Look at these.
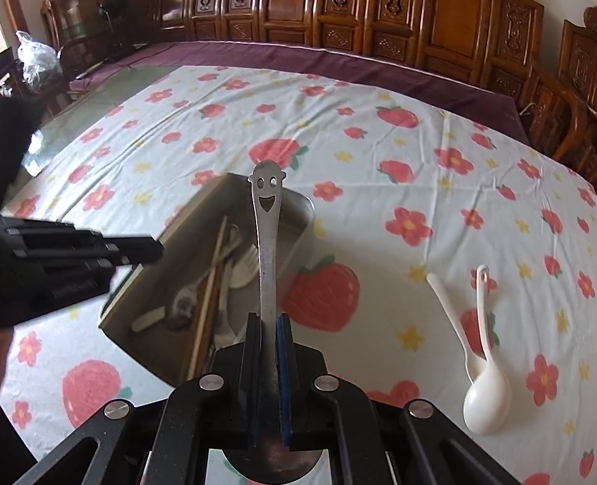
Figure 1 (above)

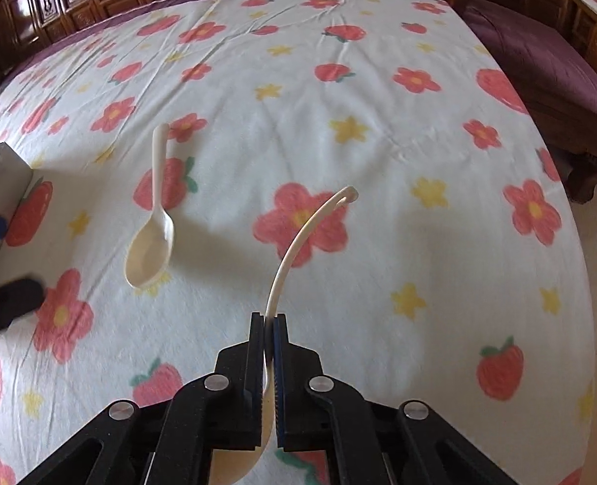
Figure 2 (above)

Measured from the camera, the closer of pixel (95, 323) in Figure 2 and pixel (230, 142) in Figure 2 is pixel (95, 323) in Figure 2.
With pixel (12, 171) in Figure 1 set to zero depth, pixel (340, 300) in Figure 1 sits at 20 centimeters.
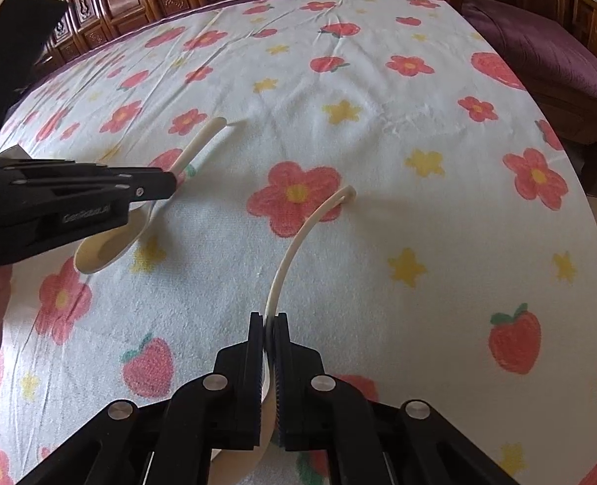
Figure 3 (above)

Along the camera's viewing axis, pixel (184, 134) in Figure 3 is 23 centimeters out.
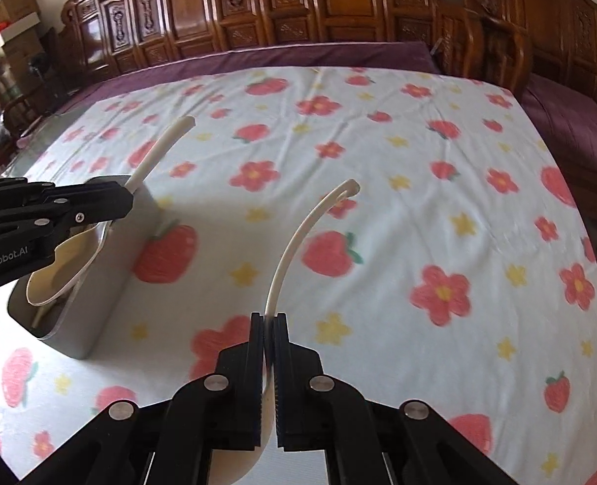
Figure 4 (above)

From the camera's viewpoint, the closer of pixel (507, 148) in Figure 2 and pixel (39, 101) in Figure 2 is pixel (507, 148) in Figure 2.
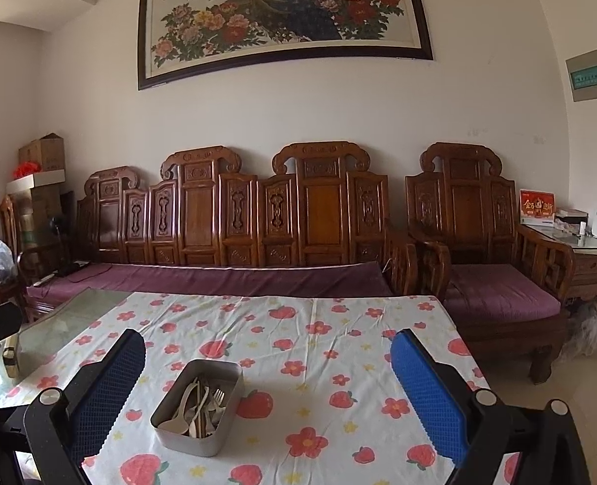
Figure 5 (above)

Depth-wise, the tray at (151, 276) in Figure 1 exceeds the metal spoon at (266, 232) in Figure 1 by 12 centimeters.
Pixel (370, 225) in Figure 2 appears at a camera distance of 18 centimeters.
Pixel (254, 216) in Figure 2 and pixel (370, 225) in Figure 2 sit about 7 centimeters from each other.
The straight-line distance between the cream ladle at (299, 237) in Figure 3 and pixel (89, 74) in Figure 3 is 58 centimeters.
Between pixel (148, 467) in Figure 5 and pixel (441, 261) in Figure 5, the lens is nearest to pixel (148, 467) in Figure 5.
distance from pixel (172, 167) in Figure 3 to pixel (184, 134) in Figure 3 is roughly 5 centimeters
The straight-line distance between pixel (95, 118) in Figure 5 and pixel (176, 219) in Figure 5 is 105 centimeters.
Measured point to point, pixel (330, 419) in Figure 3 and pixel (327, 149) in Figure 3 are 17 centimeters apart.
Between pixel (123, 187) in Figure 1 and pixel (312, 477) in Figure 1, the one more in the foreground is pixel (312, 477) in Figure 1.
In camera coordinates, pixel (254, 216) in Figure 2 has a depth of 19 centimeters.
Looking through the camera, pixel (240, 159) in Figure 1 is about 42 centimeters away.
